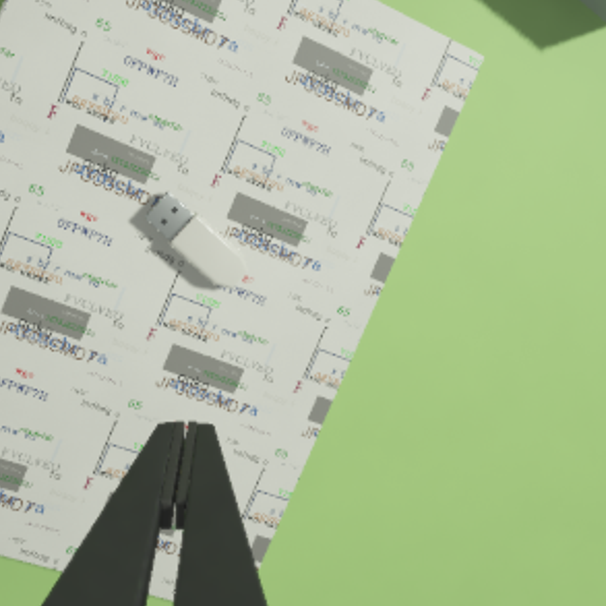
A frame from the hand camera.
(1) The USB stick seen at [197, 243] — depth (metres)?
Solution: I'd estimate 0.226 metres.
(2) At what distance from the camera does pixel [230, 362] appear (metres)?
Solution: I'd estimate 0.250 metres.
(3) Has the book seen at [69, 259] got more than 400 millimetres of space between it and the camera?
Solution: No.
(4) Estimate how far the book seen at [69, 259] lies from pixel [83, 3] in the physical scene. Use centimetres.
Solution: approx 8.5 centimetres
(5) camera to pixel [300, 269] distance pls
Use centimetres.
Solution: I'd estimate 24.8 centimetres.
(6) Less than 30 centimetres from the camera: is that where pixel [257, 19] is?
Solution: Yes.
